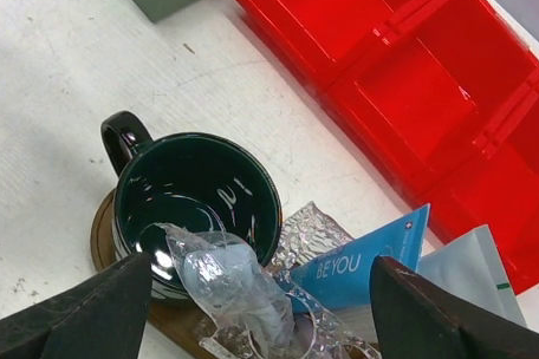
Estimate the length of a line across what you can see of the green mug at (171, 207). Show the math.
Real size ≈ 8.9 cm
Endpoints: (111, 210), (280, 202)
Size in pixels = √((280 − 111)² + (210 − 202)²) = 169 px
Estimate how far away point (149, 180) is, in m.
0.275
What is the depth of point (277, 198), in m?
0.258
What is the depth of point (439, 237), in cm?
42.6
